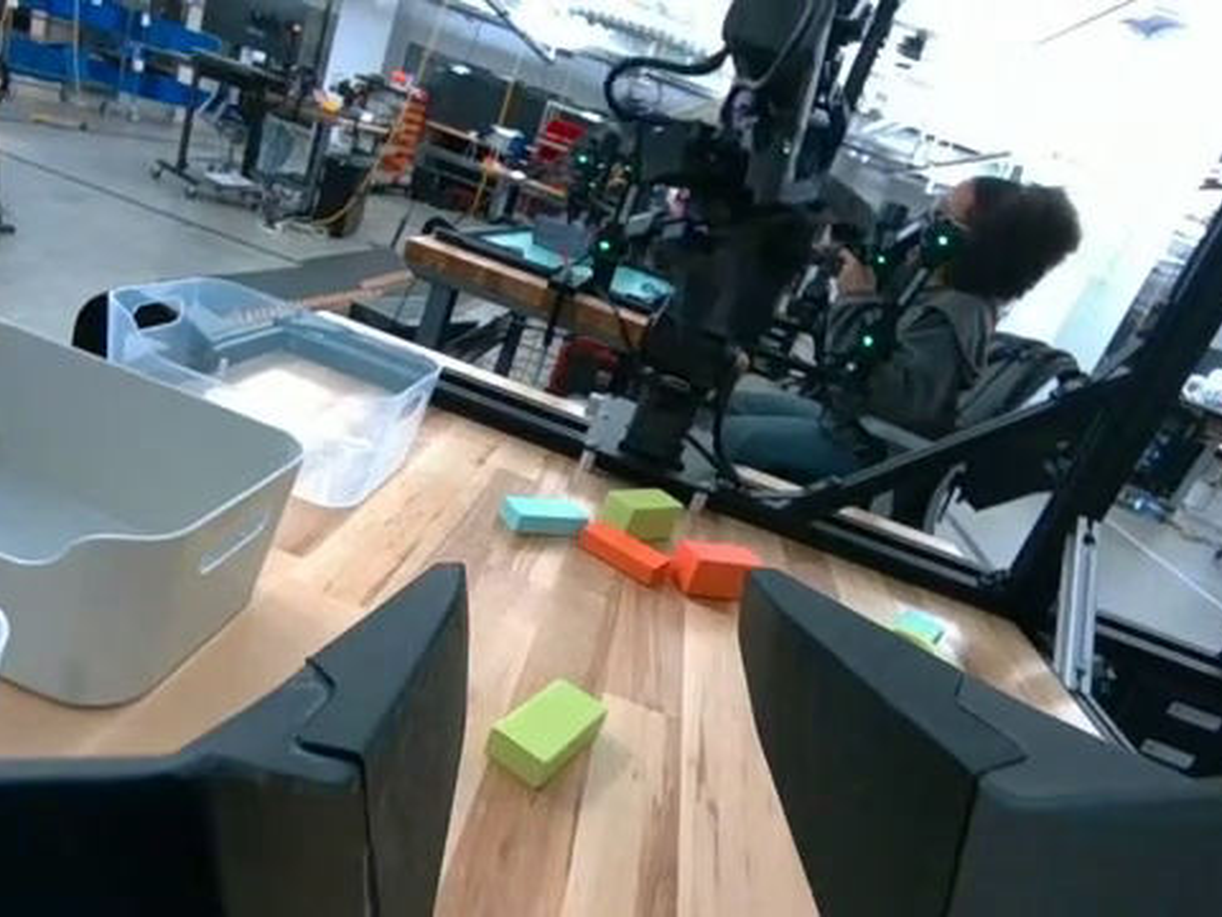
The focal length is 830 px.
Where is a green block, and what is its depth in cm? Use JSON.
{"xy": [538, 737], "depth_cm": 35.1}
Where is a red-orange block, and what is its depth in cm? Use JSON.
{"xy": [607, 543], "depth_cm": 57.7}
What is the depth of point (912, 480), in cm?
71.9
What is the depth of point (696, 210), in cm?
60.2
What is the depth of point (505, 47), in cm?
406.9
